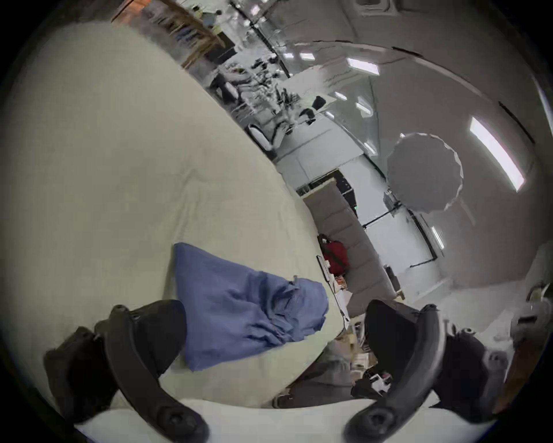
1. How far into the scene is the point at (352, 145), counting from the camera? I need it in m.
2.767 metres
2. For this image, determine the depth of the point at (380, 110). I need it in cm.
515.2 centimetres
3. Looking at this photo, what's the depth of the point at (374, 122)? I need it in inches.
246.3 inches
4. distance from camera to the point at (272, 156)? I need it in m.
2.569 metres
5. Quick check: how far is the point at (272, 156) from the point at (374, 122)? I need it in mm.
7291 millimetres
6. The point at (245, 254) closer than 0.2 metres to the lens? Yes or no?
no
